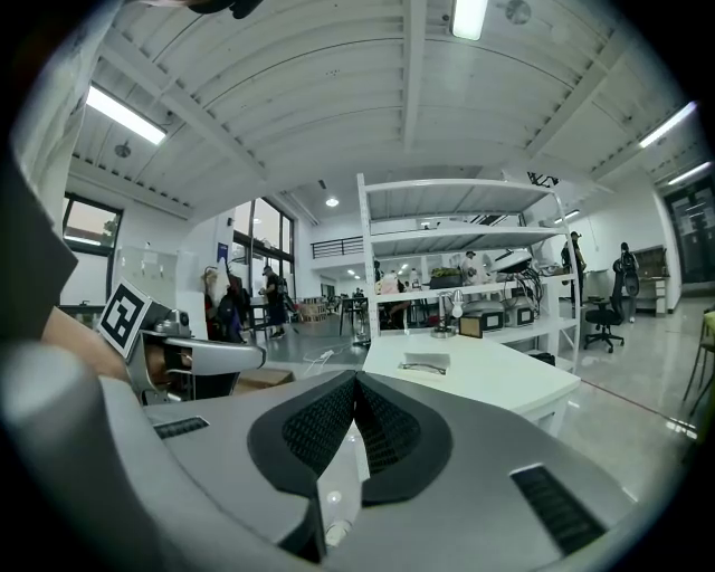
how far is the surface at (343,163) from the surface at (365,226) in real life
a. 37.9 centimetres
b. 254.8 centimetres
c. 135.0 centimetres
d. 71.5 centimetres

c

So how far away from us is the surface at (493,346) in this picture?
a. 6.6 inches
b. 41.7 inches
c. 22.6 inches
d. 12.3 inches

c

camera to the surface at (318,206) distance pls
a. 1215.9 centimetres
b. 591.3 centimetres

b

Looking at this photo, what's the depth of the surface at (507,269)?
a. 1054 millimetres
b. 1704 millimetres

a

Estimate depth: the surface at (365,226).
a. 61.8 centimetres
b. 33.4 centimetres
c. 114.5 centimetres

c

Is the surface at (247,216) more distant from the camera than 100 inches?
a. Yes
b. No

a

